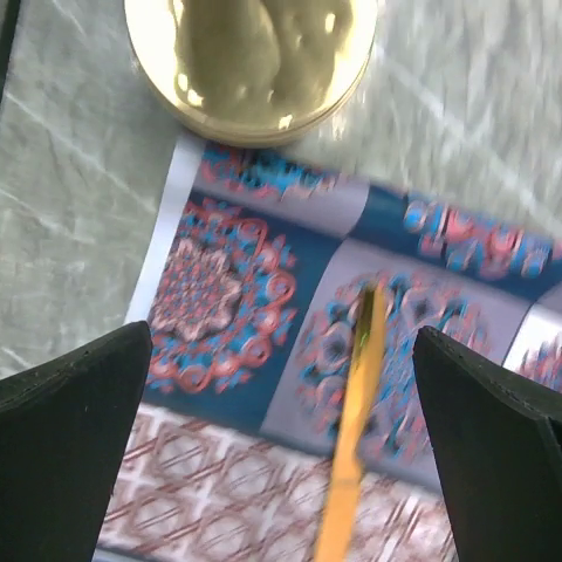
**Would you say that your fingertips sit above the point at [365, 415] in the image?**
yes

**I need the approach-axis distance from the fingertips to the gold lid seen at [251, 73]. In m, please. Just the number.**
0.065

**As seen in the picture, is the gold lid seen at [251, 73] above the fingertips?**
yes

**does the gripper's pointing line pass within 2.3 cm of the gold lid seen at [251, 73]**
no

